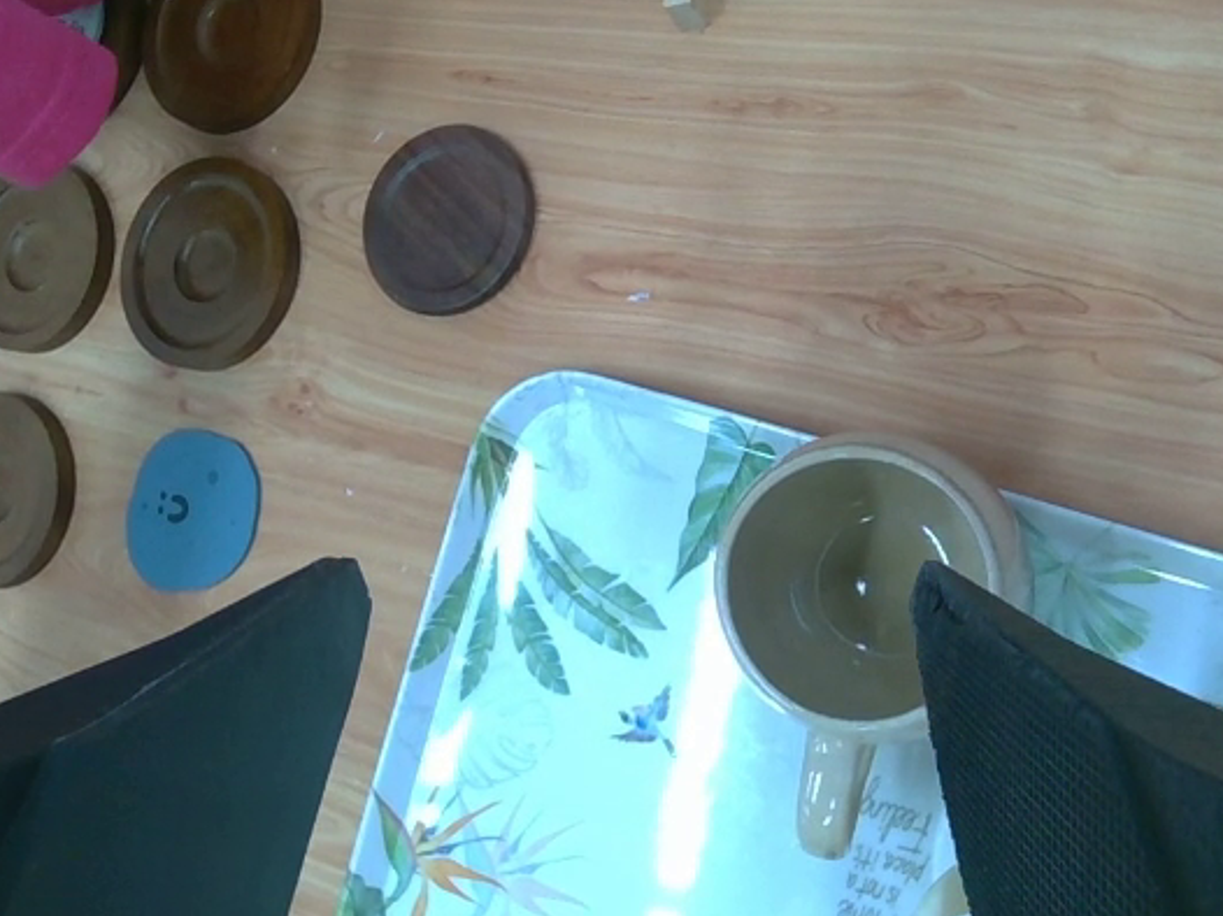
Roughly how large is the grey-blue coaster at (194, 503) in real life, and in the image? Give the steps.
True size ~ 8.1 cm
Opposite edges: (192, 431), (192, 589)
Size in the image = 589 - 431 = 158 px
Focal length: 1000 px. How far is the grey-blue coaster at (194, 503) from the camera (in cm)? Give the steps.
Distance = focal length * true size / size in the image = 1000 * 8.1 / 158 = 51.3 cm
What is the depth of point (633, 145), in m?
0.442
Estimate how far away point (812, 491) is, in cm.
31.8
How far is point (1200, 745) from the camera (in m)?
0.078
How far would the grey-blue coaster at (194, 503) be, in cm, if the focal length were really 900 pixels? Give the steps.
Distance = focal length * true size / size in the image = 900 * 8.1 / 158 = 46.1 cm
